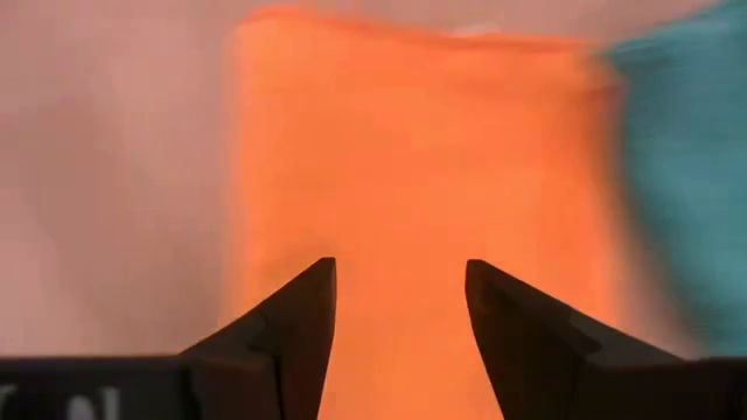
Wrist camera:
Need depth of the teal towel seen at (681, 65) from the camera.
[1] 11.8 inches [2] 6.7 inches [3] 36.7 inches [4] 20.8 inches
[2]
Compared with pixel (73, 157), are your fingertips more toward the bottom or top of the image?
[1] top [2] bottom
[2]
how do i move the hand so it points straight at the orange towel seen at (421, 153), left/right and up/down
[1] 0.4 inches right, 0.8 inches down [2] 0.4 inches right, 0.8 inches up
[2]
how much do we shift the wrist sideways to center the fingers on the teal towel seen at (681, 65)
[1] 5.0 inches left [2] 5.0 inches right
[2]
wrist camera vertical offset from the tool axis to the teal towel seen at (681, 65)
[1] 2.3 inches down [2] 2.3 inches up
[2]
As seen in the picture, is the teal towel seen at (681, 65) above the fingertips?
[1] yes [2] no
[1]
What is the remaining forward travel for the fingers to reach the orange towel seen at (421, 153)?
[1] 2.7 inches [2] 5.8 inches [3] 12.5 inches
[1]
